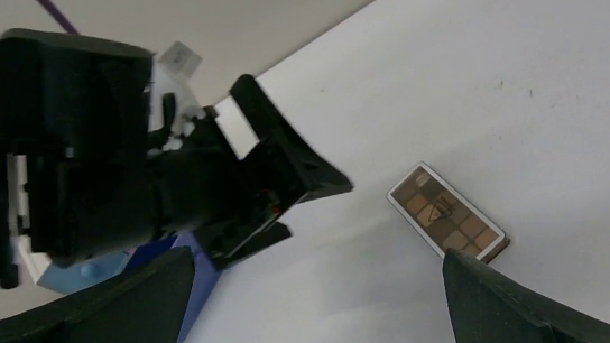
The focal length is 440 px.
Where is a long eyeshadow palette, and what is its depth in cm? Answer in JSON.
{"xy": [443, 218], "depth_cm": 39.7}
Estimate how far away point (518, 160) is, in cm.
38.6
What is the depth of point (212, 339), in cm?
52.0
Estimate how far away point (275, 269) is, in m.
0.512
